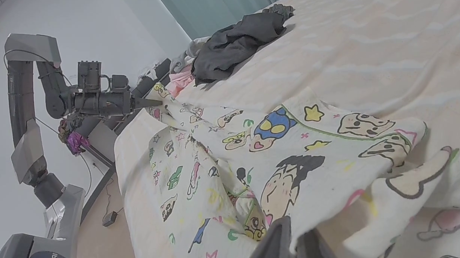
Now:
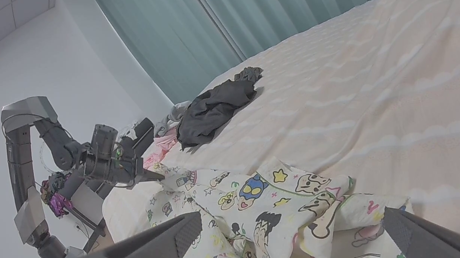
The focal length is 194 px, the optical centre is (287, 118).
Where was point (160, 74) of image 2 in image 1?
[183, 14]
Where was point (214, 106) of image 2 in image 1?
[236, 39]
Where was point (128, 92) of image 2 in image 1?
[150, 32]
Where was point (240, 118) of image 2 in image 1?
[265, 54]
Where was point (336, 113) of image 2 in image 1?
[392, 51]
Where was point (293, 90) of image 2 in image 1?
[332, 25]
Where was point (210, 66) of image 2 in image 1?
[237, 8]
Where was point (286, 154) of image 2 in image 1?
[321, 92]
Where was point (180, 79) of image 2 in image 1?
[204, 20]
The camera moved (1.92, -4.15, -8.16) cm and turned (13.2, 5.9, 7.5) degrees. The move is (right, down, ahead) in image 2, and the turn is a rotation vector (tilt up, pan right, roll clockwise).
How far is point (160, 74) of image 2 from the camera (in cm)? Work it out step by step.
In image 1: (183, 14)
Lens distortion: too large to triangulate
Depth by eye ≈ 236.9 cm
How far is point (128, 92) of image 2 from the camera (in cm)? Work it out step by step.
In image 1: (150, 32)
Lens distortion: too large to triangulate
Depth by eye ≈ 218.0 cm
